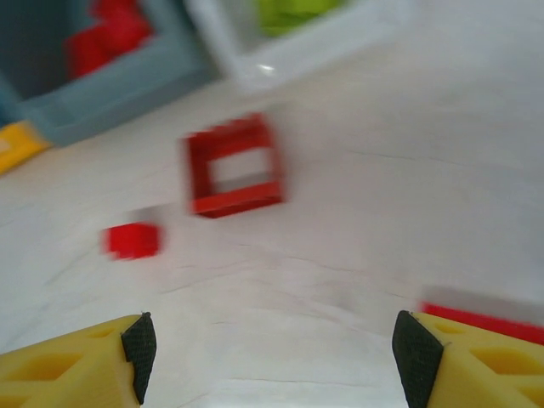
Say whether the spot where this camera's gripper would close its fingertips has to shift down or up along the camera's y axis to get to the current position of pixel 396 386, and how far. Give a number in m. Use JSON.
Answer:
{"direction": "down", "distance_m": 0.076}

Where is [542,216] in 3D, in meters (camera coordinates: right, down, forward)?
(0.161, 0.007, 0.193)

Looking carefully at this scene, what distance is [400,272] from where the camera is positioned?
0.697ft

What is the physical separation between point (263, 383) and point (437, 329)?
183 mm

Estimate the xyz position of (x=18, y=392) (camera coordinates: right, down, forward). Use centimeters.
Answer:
(-4.2, 3.2, 5.6)

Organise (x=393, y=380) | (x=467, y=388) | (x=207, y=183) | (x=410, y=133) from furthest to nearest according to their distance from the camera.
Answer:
1. (x=207, y=183)
2. (x=410, y=133)
3. (x=393, y=380)
4. (x=467, y=388)

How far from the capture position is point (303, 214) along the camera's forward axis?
0.784ft

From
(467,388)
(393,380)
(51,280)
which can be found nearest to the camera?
(467,388)

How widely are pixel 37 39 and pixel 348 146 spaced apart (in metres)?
0.279

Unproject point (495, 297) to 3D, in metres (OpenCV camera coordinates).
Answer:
(0.133, 0.054, 0.194)

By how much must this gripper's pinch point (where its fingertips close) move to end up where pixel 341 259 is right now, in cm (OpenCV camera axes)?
(4.8, 0.2, 13.3)

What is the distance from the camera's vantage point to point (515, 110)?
207 millimetres

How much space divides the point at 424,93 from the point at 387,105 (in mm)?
25

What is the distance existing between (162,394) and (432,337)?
24.0 cm

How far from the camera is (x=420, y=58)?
0.758ft

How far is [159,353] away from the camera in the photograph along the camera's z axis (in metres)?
0.257

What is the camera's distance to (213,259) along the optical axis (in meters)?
0.255

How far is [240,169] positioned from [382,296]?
0.136 m

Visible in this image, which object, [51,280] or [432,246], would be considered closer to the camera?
[432,246]

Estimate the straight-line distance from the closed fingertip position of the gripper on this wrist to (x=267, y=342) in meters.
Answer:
0.152

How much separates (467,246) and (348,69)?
147 mm

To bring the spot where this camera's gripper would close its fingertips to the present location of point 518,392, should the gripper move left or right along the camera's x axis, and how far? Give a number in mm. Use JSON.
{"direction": "right", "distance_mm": 40}

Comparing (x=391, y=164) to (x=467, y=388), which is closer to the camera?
(x=467, y=388)

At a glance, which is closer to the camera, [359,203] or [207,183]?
[359,203]

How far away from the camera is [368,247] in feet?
0.726

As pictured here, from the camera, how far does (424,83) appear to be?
0.227 meters

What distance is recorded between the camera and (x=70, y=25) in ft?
1.081
